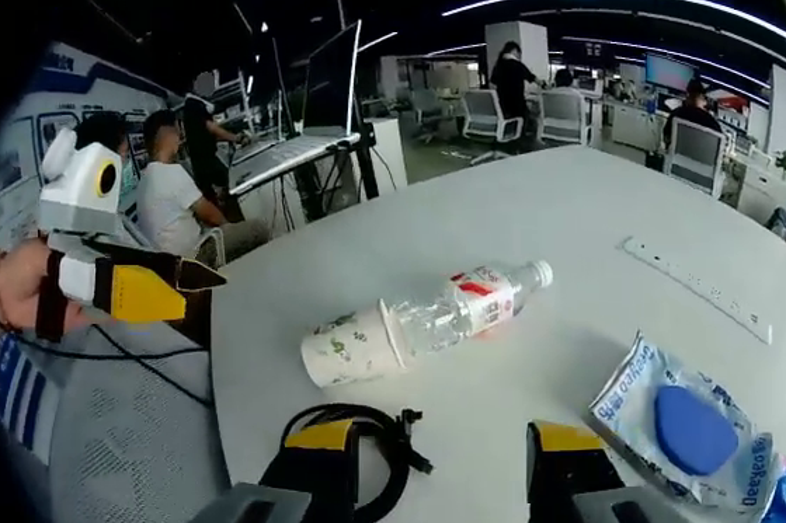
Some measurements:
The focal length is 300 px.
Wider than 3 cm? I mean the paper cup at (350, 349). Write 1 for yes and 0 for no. 1
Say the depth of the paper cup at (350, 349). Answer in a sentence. Along the camera's viewing axis, the paper cup at (350, 349) is 23.0 cm out.
